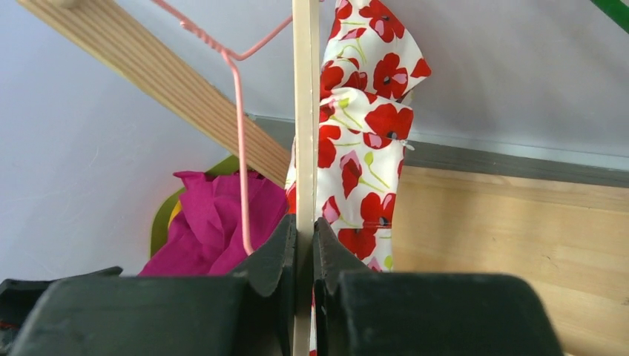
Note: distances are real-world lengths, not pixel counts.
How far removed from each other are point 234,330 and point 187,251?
0.66 meters

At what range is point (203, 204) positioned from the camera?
62.9cm

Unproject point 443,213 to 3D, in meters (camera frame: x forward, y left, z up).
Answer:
(0.570, -0.236, -0.057)

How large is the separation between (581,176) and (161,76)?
60.1cm

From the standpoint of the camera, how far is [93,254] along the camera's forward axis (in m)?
0.81

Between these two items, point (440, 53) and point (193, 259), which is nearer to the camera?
point (440, 53)

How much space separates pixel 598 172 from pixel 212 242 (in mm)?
646

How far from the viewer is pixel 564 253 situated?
1.498 feet

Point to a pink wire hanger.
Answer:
[242,156]

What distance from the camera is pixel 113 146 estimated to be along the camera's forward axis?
2.583 feet

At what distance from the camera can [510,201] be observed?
520 millimetres

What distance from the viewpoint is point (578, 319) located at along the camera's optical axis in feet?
1.38

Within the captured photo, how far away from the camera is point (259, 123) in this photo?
0.97 meters

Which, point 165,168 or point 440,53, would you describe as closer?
point 440,53

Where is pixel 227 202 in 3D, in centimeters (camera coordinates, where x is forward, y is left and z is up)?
(59.0, 15.3, -3.7)

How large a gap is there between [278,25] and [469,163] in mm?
421

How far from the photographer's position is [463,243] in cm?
53.1

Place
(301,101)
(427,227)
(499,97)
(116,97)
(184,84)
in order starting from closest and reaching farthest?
(301,101), (184,84), (499,97), (427,227), (116,97)
